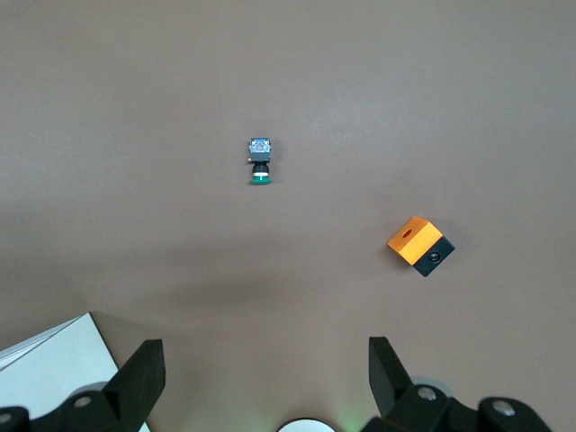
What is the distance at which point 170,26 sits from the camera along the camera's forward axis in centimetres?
60.3

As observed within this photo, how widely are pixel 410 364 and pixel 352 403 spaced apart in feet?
0.46

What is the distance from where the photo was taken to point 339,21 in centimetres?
59.5

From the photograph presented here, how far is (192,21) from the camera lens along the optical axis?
0.60 m

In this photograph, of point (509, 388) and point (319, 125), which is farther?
point (509, 388)

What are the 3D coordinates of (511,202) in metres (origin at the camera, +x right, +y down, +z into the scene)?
(0.405, -0.028, 0.632)

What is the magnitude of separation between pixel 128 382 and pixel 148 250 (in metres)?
0.58

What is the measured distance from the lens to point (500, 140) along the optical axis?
2.026 feet

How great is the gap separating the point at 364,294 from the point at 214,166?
368 millimetres

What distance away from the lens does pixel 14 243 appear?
2.163 feet

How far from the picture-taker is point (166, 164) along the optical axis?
63.6cm

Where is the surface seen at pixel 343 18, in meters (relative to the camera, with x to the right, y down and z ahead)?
(0.091, -0.343, 0.595)

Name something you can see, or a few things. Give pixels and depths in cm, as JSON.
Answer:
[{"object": "table", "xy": [266, 354], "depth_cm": 68.2}]

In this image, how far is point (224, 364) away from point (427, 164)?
54.5 cm

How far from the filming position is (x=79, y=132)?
631 mm

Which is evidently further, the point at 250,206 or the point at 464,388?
the point at 464,388

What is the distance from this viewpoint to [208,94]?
0.62 metres
